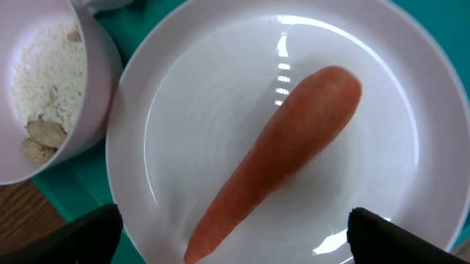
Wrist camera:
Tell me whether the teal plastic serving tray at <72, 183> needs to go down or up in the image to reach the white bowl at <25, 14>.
Up.
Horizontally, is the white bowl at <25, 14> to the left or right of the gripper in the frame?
Left.
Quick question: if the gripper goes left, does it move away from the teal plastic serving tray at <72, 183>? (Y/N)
N.
